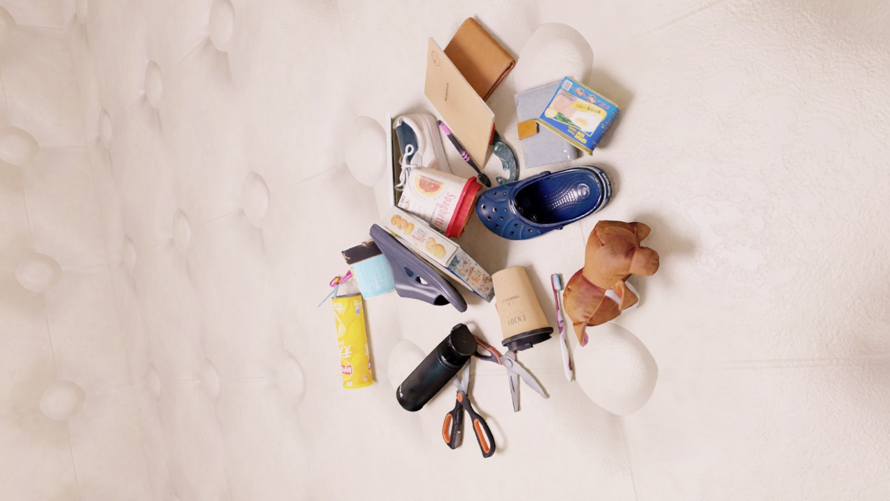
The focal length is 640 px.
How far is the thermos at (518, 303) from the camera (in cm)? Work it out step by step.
Edges: (497, 271), (532, 347)
Real size across the line of sight ≈ 14.4 cm
Size in the image = √((532 - 497)² + (347 - 271)²) = 84 px
Distance = focal length × real size / size in the image = 640 × 14.4 / 84 = 109.7 cm
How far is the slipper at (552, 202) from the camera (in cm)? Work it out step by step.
Edges: (481, 222), (610, 183)
Real size across the line of sight ≈ 22.3 cm
Size in the image = √((610 - 481)² + (222 - 183)²) = 135 px
Distance = focal length × real size / size in the image = 640 × 22.3 / 135 = 105.7 cm
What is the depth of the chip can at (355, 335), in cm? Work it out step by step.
Edges: (346, 296), (359, 388)
Real size across the line of sight ≈ 21.4 cm
Size in the image = √((359 - 346)² + (388 - 296)²) = 93 px
Distance = focal length × real size / size in the image = 640 × 21.4 / 93 = 147.3 cm
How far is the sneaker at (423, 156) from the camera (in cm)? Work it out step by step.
Edges: (401, 115), (401, 195)
Real size across the line of sight ≈ 15.5 cm
Size in the image = 195 - 115 = 80 px
Distance = focal length × real size / size in the image = 640 × 15.5 / 80 = 124.0 cm
